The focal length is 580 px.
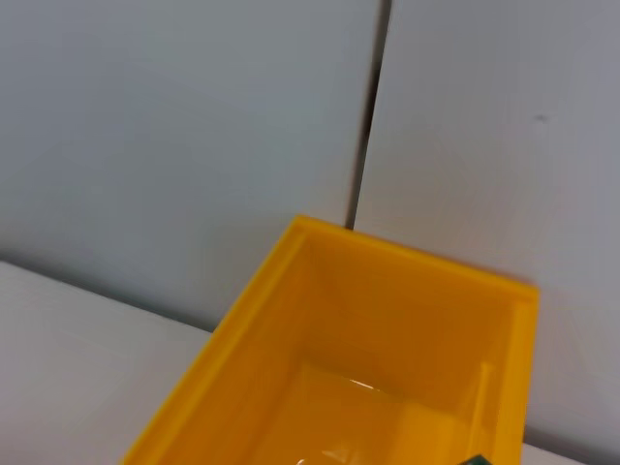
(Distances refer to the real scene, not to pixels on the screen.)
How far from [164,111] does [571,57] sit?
20.5 centimetres

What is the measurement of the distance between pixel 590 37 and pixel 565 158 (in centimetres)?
5.5

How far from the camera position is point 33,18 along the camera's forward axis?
1.037ft

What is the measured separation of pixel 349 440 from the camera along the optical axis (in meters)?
0.360

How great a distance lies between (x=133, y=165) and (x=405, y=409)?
0.230 m

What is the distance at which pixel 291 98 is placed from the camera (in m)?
0.291

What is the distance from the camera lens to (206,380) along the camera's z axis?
0.258 metres

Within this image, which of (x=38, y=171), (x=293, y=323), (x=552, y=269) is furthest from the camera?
(x=38, y=171)

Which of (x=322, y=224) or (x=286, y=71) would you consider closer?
(x=286, y=71)

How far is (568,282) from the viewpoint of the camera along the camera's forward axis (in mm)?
306

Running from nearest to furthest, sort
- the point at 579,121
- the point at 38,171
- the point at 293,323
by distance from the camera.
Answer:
the point at 579,121, the point at 293,323, the point at 38,171

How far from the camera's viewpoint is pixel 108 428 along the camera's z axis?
35.2 cm

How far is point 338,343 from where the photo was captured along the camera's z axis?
377mm

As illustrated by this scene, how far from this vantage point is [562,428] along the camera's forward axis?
0.376 meters

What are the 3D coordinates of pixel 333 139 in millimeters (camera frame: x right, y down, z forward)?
(9, -48, 297)

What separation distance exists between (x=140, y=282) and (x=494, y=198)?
261 mm

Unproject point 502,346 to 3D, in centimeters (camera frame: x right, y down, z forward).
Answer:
(9.3, 5.6, 29.7)

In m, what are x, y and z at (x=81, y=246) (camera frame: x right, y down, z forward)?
(-0.168, 0.009, 0.423)

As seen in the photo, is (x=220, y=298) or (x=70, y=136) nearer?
(x=70, y=136)

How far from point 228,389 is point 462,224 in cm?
14.4

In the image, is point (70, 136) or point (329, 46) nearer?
point (329, 46)

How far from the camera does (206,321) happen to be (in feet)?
1.420

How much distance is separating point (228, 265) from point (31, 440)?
15.1 cm
